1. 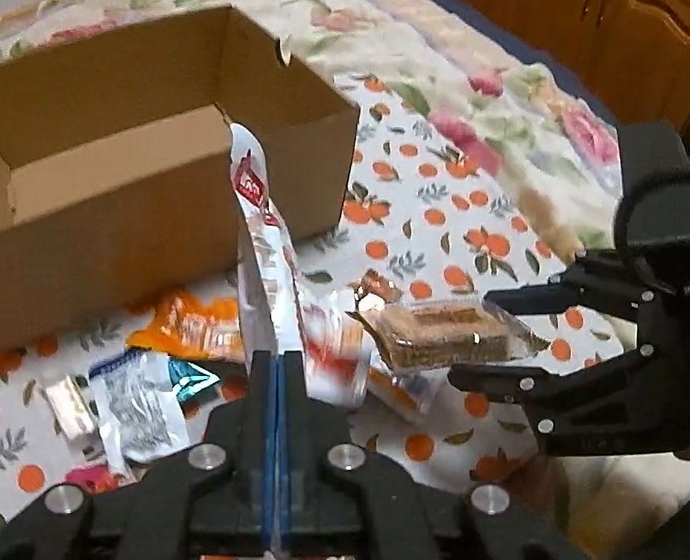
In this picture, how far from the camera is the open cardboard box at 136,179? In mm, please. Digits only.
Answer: 235
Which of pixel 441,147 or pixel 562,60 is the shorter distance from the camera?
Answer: pixel 441,147
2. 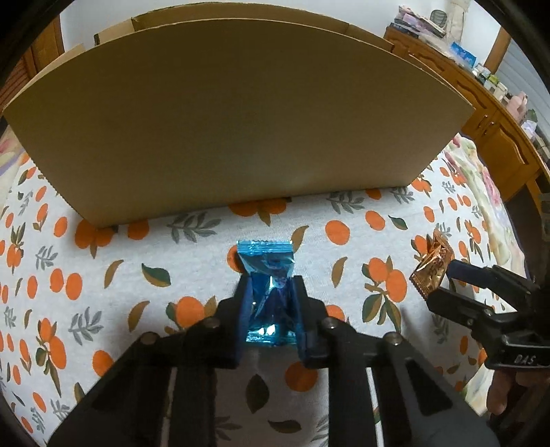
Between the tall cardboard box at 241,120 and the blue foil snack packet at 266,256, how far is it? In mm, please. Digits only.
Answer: 78
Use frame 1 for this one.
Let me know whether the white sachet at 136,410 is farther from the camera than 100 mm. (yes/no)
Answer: Yes.
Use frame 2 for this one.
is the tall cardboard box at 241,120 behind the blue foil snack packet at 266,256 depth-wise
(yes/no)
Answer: No.
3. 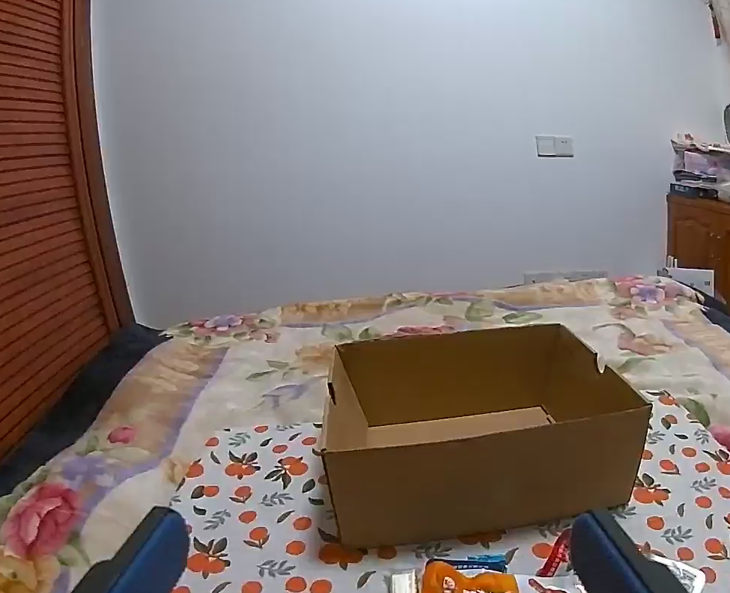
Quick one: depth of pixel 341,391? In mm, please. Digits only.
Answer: 521
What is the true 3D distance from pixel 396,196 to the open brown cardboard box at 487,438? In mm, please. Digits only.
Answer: 1657
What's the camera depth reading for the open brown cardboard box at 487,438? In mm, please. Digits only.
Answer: 359
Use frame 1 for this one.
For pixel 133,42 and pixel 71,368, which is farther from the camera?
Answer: pixel 133,42
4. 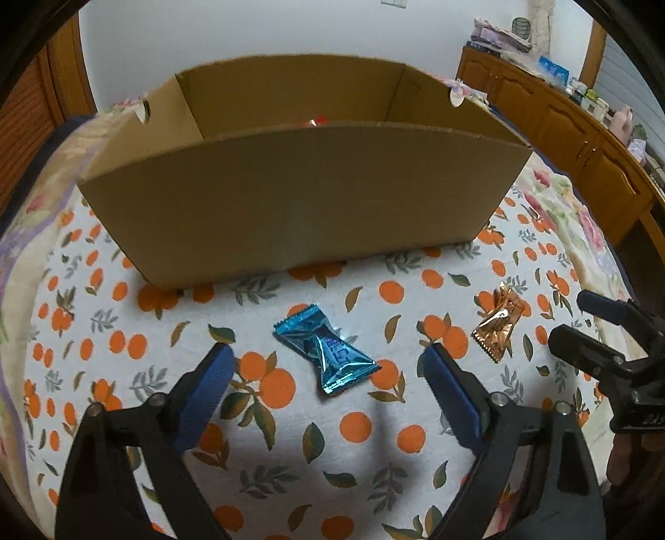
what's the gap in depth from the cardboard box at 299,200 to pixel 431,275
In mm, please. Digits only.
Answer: 78
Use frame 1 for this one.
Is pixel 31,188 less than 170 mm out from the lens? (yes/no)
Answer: No.
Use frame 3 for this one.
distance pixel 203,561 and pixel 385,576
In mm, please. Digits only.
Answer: 190
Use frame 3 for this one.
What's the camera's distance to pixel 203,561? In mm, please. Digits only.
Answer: 392
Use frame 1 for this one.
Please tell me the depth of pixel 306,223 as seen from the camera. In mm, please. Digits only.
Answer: 373
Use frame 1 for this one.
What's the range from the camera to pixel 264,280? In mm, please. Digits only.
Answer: 145
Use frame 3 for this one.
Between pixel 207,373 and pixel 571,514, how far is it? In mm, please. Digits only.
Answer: 722
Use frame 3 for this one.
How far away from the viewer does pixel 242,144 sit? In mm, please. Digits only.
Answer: 1857
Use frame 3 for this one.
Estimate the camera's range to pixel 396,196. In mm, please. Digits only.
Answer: 1924
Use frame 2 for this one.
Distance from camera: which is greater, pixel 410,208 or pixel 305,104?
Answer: pixel 410,208
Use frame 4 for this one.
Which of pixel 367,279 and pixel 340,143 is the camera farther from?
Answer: pixel 367,279
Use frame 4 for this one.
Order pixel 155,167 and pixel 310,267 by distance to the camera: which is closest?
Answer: pixel 155,167
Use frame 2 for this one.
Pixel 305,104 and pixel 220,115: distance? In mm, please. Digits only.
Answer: 38
